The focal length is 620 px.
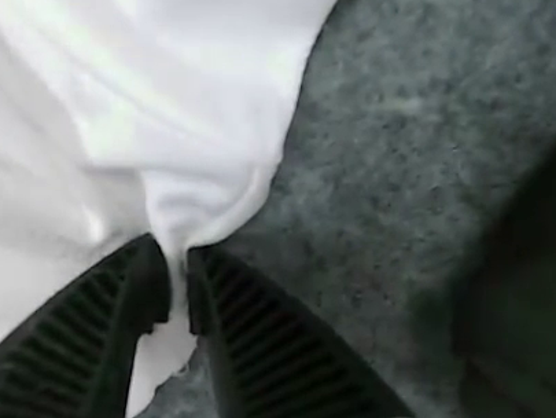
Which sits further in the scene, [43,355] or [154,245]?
[154,245]

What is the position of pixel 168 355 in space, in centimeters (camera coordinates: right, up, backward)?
(-2.3, -3.1, -13.1)

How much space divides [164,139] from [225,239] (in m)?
0.03

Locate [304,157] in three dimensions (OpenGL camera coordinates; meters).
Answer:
(0.005, 0.009, -0.114)

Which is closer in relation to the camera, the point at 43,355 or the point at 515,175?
the point at 43,355

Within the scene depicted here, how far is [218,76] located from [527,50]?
5.2 cm

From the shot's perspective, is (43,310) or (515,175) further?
(515,175)

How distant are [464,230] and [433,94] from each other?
0.03 meters

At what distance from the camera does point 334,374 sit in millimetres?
90

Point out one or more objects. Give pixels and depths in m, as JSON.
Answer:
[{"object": "white shirt", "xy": [58, 55], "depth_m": 0.100}]

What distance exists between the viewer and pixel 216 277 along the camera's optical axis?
0.357ft

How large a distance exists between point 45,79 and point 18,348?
0.04 m

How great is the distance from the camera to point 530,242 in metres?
0.10

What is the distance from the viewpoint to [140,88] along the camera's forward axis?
0.10 metres

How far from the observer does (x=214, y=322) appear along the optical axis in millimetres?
99

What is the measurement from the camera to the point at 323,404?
0.280 feet

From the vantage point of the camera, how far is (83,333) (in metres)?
0.09

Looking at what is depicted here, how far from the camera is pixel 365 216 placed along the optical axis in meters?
0.12
